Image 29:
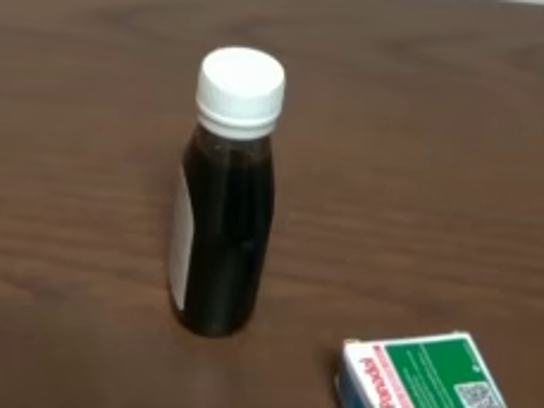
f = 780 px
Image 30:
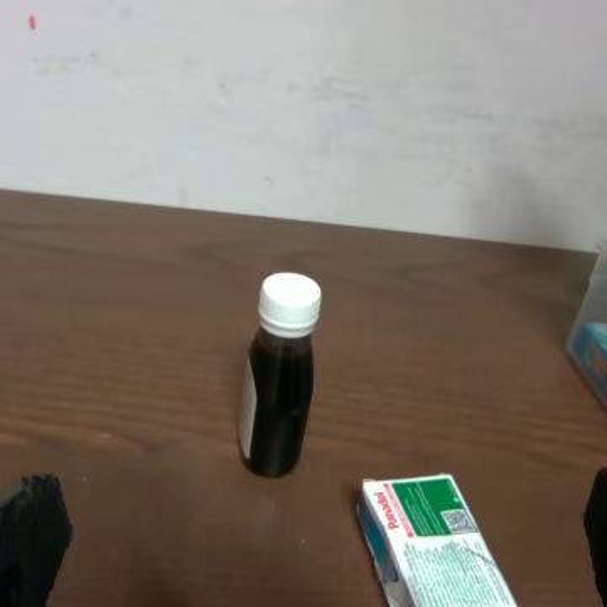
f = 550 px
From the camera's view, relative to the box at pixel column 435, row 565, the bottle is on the left.
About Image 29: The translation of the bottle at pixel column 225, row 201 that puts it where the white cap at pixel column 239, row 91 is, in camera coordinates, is 0.6 centimetres to the right, 3.9 centimetres up and 1.8 centimetres back.
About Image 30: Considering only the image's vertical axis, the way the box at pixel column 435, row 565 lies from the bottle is down.
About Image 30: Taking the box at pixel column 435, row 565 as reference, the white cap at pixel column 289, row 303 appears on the left side in the photo.
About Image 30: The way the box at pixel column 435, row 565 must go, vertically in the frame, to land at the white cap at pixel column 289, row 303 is up.
